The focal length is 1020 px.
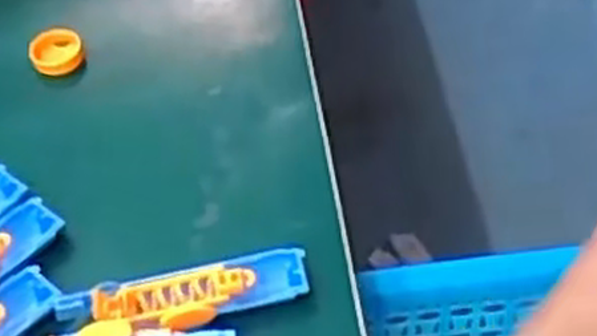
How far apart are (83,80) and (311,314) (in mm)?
143

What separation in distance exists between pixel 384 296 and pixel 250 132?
7.7 centimetres

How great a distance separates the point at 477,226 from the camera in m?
1.235

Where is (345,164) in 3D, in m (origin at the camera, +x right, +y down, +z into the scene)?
(0.057, -0.005, 1.257)

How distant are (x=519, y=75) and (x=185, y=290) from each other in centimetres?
111.3

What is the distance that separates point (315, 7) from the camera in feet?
4.537

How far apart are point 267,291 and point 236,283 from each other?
0.011 meters

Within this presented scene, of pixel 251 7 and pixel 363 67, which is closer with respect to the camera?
pixel 251 7

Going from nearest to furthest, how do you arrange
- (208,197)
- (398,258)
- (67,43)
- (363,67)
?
1. (208,197)
2. (67,43)
3. (398,258)
4. (363,67)

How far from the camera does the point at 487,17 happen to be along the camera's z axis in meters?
1.451

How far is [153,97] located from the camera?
1.311ft

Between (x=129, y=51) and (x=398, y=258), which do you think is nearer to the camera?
(x=129, y=51)

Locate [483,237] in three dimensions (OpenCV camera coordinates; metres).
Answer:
(0.224, 0.084, 1.229)

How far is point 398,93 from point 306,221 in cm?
100.7

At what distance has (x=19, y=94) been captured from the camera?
1.338ft

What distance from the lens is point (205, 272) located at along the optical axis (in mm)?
327

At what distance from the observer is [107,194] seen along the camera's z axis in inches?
14.65

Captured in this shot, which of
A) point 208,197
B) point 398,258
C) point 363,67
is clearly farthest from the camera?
point 363,67

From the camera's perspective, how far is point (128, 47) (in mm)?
424

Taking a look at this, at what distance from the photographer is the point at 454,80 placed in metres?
1.369

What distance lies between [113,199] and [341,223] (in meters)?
0.084

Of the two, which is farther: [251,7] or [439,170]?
[439,170]

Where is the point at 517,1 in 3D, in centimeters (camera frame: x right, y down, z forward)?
(32.0, -24.3, 146.4)
